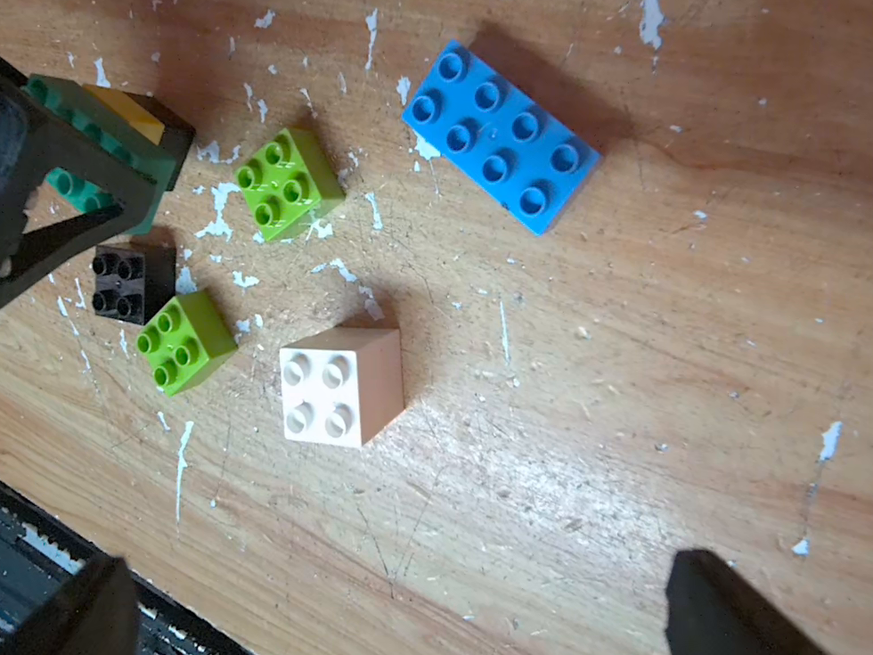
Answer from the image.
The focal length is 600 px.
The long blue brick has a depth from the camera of 7.9 inches.
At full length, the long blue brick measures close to 2.5 inches.
